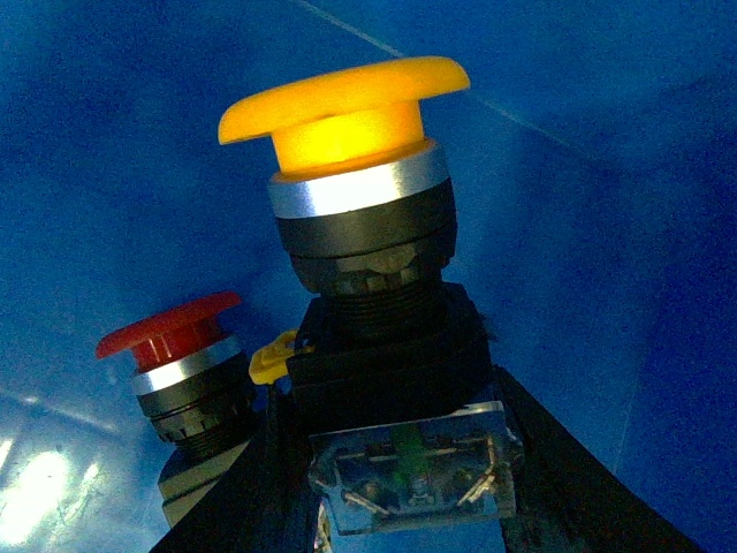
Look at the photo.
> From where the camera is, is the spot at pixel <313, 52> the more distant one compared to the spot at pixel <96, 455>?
yes
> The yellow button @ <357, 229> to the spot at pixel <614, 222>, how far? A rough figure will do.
about 6 in
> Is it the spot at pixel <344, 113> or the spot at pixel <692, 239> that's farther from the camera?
the spot at pixel <692, 239>
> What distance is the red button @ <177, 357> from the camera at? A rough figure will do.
about 5 in
